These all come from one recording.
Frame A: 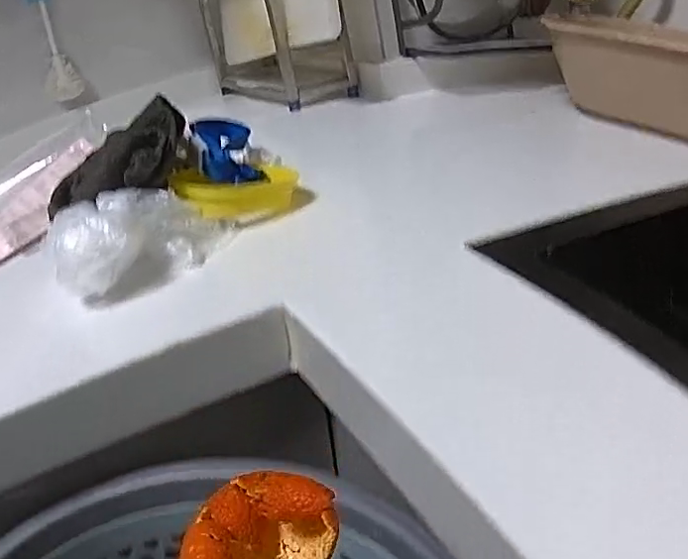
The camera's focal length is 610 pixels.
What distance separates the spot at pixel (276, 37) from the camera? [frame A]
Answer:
~23.0 in
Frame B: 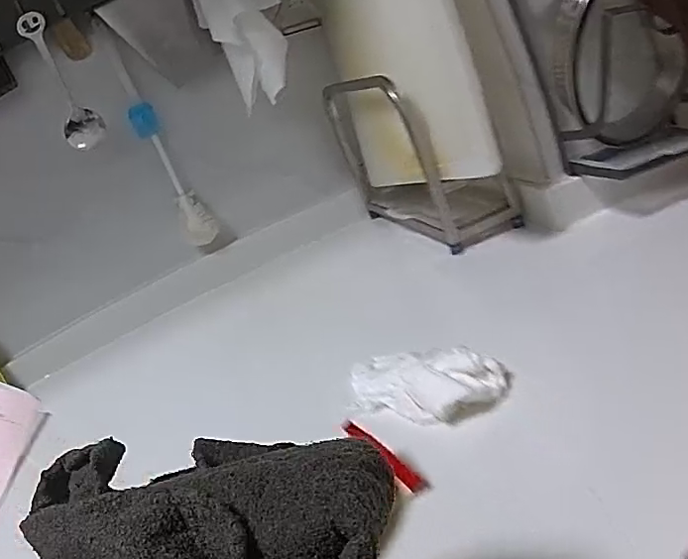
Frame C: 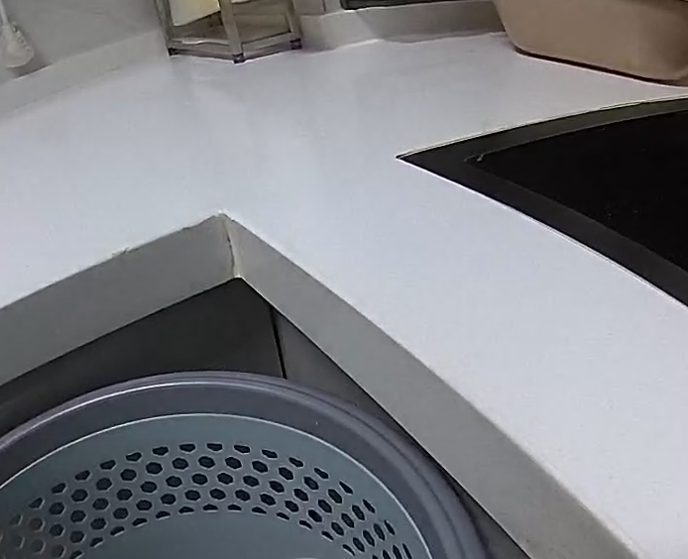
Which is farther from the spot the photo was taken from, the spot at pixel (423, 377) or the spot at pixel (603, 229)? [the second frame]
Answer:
The spot at pixel (603, 229)
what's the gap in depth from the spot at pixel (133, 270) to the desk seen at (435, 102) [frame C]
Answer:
~5.6 in
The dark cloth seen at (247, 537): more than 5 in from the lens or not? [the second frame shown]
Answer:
No
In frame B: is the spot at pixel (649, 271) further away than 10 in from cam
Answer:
Yes
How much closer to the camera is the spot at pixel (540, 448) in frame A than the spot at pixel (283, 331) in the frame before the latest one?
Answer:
13.9 in
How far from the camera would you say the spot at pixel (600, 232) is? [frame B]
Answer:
~19.5 in
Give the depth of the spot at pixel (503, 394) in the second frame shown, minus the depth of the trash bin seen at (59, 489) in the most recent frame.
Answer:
2.4 in
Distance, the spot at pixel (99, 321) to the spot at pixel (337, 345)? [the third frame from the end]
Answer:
~4.7 in
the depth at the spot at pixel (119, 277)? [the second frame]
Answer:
~27.0 in
